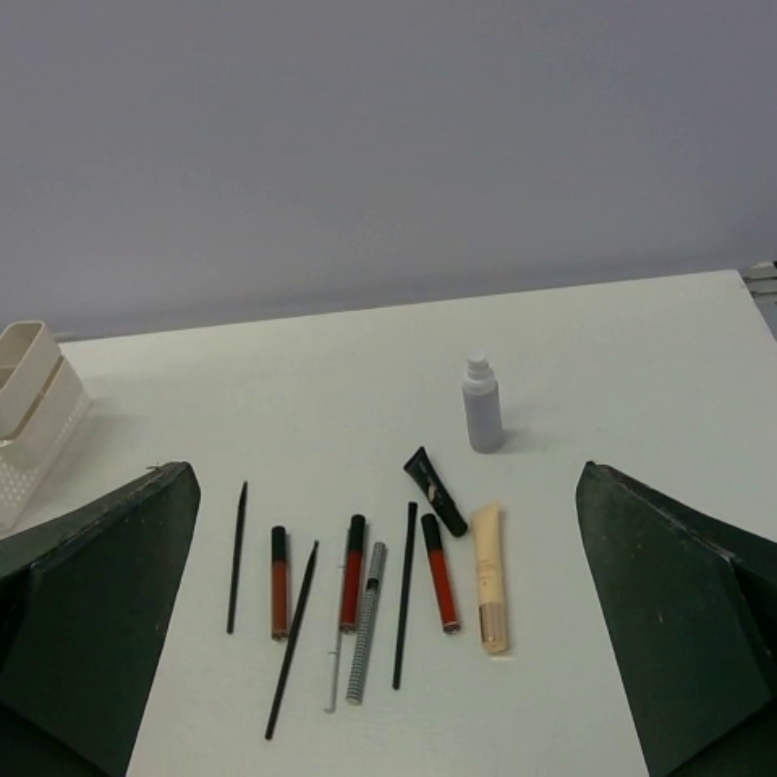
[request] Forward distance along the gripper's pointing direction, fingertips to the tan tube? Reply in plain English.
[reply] The tan tube is 4.7 inches ahead.
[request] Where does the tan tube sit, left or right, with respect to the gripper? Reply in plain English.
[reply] Right for the tan tube.
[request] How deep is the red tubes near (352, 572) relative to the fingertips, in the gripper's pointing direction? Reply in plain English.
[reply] Still 5.4 inches.
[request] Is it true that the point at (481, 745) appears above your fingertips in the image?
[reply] No.
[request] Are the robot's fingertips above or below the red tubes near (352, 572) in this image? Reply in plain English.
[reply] In the image, the robot's fingertips are above the red tubes near (352, 572).
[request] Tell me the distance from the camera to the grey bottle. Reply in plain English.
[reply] The camera is 21.5 inches from the grey bottle.
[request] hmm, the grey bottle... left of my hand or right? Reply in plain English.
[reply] Right, as far as I can tell.
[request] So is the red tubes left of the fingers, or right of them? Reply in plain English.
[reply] Left!
